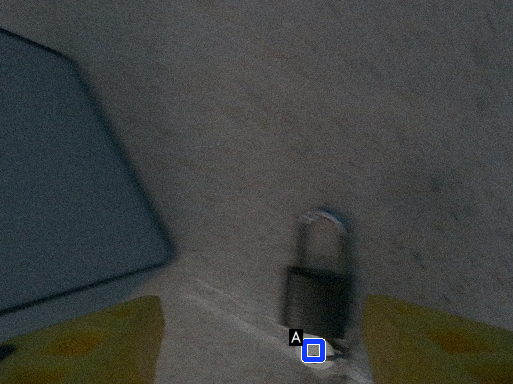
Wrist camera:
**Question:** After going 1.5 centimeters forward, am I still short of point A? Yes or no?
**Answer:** yes

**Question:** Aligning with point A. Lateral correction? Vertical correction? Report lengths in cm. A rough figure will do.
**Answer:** 3 centimeters to the right, 6 centimeters down

